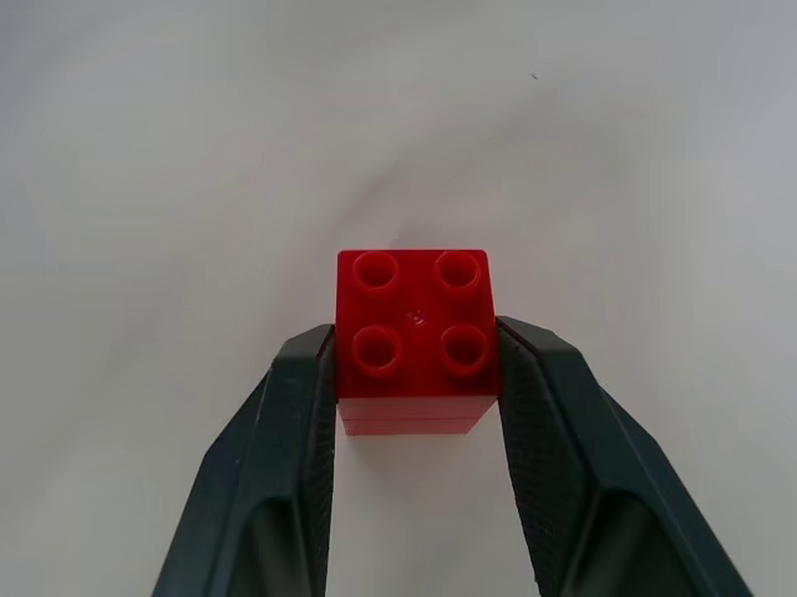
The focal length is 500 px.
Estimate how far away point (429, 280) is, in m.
0.094
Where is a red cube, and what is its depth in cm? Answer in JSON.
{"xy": [416, 325], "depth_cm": 9.0}
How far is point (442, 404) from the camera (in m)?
0.091
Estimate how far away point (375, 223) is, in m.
0.146
